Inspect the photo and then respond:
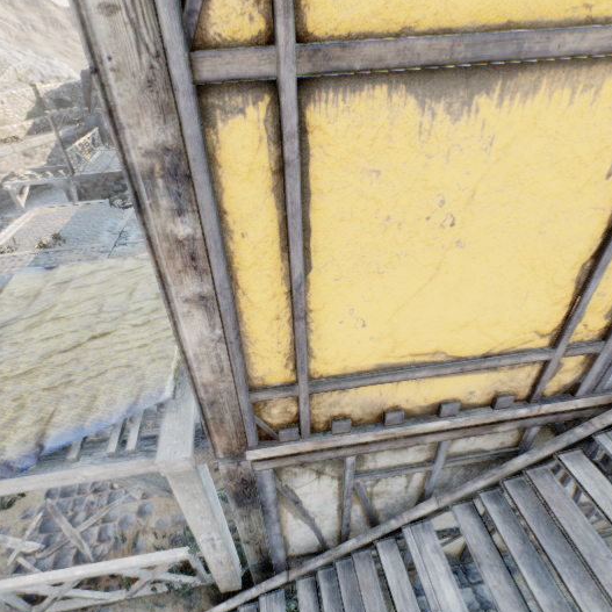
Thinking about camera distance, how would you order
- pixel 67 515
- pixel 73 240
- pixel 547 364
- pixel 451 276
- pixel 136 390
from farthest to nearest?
1. pixel 73 240
2. pixel 67 515
3. pixel 136 390
4. pixel 547 364
5. pixel 451 276

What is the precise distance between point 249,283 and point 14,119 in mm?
37889

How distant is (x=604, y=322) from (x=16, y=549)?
7114mm

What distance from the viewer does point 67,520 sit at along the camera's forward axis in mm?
5222

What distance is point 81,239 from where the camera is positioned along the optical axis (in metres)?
13.0

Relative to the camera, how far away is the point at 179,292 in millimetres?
1872

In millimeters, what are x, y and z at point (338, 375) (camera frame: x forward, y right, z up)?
(2427, 209, -456)

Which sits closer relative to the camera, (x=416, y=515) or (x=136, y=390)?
(x=136, y=390)

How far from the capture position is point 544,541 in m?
2.81

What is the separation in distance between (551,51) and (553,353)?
188cm

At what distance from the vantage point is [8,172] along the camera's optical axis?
25.6m

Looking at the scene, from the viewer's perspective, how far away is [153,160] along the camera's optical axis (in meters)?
1.50

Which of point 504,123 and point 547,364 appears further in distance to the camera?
point 547,364

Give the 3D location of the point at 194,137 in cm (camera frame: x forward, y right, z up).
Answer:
(145, -44, 66)

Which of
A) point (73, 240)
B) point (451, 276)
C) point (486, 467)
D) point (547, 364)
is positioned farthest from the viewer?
point (73, 240)

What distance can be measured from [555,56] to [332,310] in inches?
56.8

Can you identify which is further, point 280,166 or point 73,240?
point 73,240

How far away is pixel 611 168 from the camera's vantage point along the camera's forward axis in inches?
74.3

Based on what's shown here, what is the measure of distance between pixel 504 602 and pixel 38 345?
456 cm

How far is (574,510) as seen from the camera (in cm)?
285

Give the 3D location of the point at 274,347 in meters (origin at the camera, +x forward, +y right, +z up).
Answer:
(2.19, -0.19, -0.25)

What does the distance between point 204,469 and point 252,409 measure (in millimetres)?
1208

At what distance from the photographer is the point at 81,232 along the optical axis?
13502 millimetres
